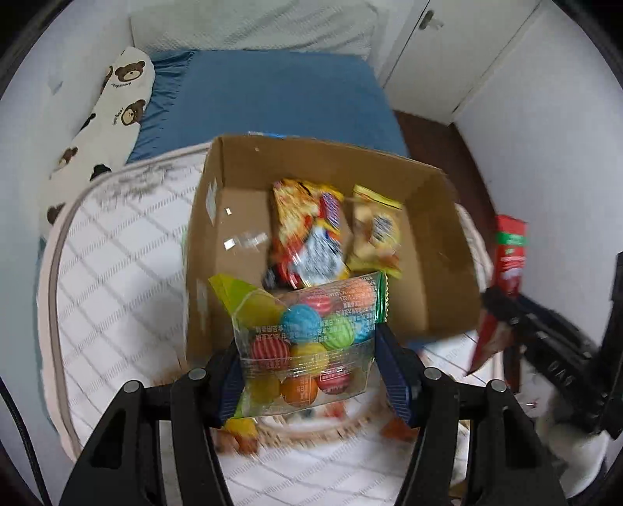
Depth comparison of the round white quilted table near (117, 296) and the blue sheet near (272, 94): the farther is the blue sheet.
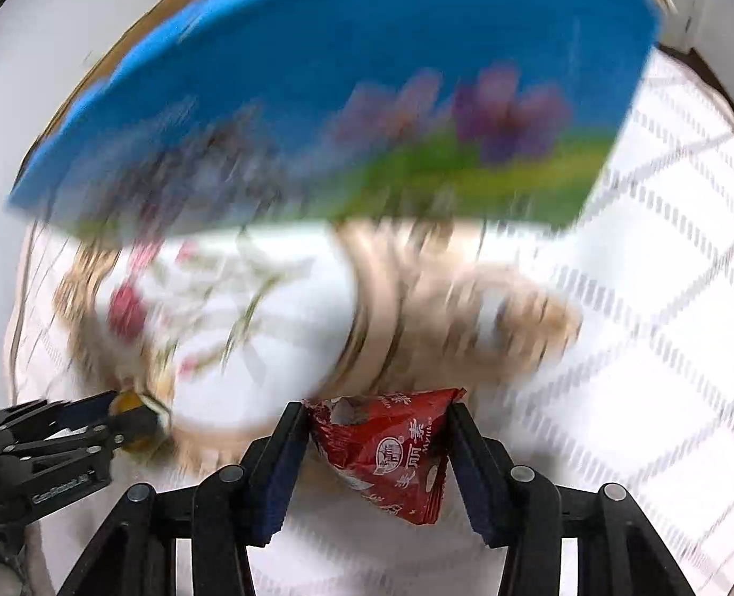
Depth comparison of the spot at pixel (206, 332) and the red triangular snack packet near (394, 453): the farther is the spot at pixel (206, 332).
